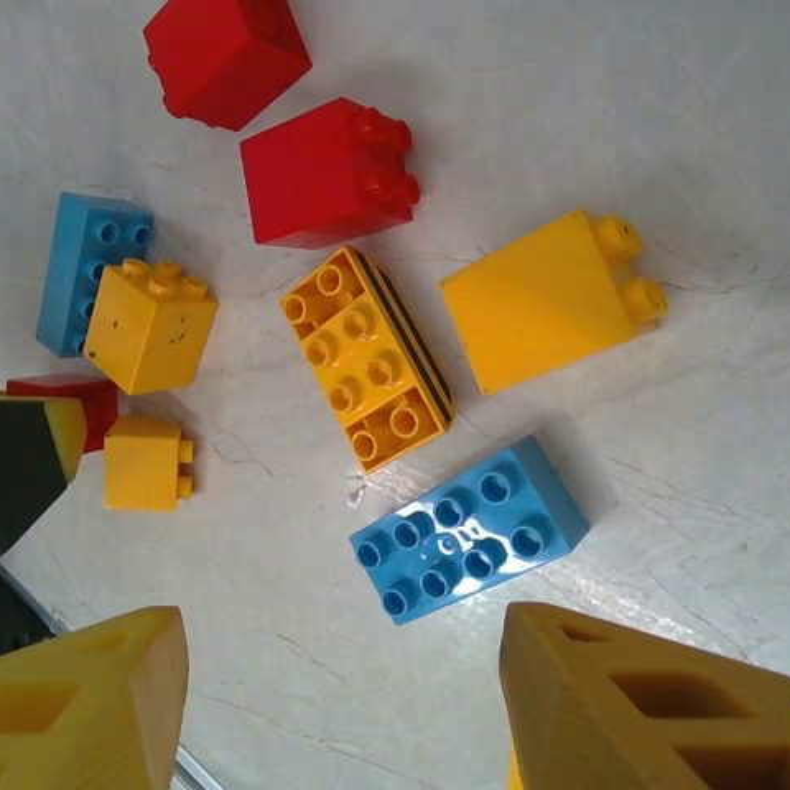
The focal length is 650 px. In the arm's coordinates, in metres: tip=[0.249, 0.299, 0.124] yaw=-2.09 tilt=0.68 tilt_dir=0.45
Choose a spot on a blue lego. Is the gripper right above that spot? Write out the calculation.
Blue lego: pixel (471, 527)
Where the gripper would land: (537, 499)
Error right in the image ~ -0.019 m
Error up in the image ~ -0.011 m
Image right, in the arm's axes = (cos(yaw), sin(yaw)) = (cos(-2.09), sin(-2.09)) = (-0.496, -0.868)
Image up, in the arm's axes = (-sin(yaw), cos(yaw)) = (0.868, -0.496)
Move = error right * image right + error up * image up = -0.019 * (-0.496, -0.868) + (-0.011) * (0.868, -0.496) = (0.000, 0.022) m
New position = tip + move = (0.249, 0.299) + (0.000, 0.022) = (0.249, 0.321) m
Length of the move = sqrt(0.000**2 + 0.022**2) = 0.022 m
Lined up (within 0.02 m)? 0.022 >= 0.02, so no
